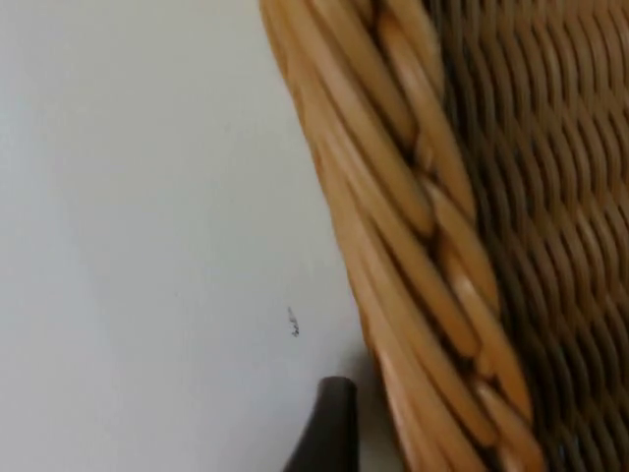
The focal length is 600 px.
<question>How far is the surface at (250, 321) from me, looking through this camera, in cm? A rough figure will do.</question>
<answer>Approximately 13 cm.</answer>
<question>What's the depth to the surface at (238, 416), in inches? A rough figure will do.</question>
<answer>5 in.</answer>
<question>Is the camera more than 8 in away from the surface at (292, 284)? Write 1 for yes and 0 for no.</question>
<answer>0</answer>
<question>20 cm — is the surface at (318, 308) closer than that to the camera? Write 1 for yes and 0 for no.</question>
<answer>1</answer>
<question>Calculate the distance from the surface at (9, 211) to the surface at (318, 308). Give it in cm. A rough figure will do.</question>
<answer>roughly 6 cm</answer>
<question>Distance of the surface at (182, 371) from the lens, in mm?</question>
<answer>That's 123 mm.</answer>
